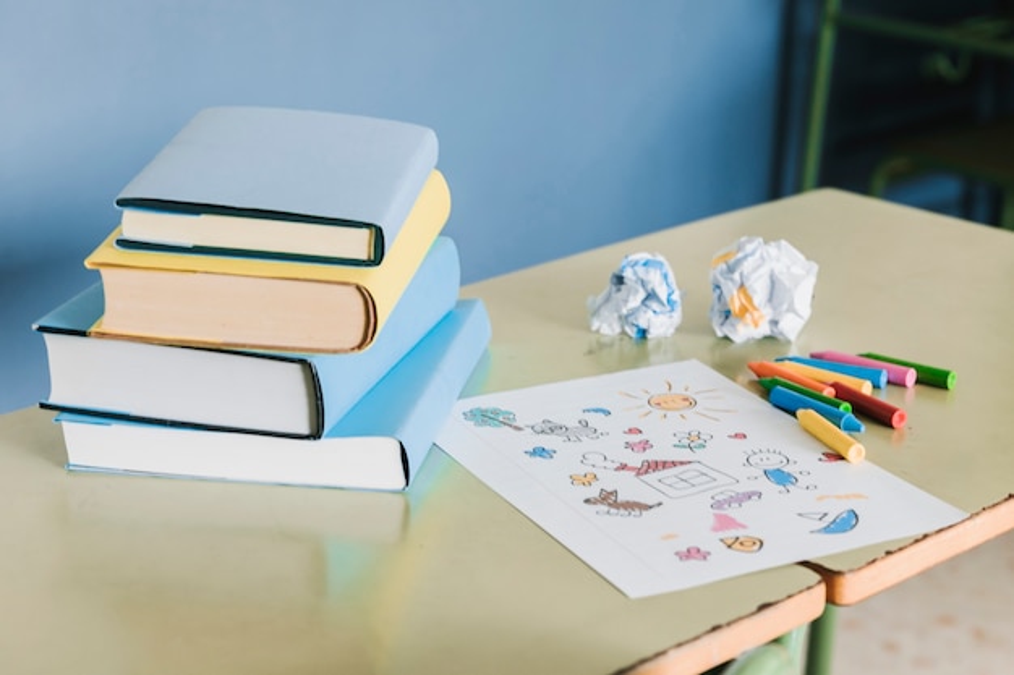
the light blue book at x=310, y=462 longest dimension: 0.9 ft
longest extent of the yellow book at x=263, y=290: 0.6 ft
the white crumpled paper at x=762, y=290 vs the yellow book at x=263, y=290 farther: The white crumpled paper
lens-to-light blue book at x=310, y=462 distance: 4.2 ft
